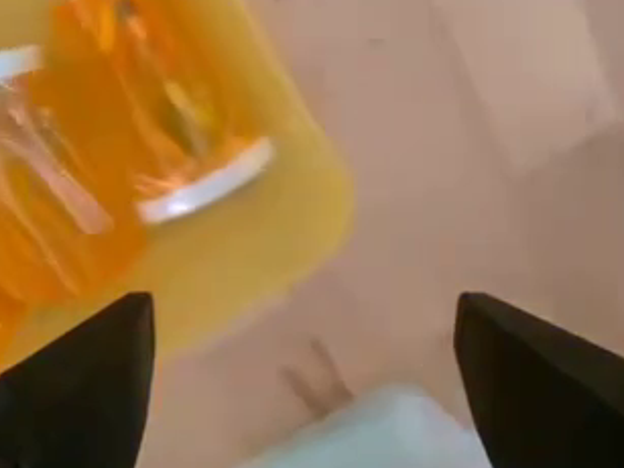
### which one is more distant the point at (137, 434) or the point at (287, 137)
point at (287, 137)

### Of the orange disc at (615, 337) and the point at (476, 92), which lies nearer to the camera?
Not in this picture

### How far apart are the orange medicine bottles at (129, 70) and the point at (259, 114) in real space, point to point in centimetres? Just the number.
7

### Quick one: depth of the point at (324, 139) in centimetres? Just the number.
23

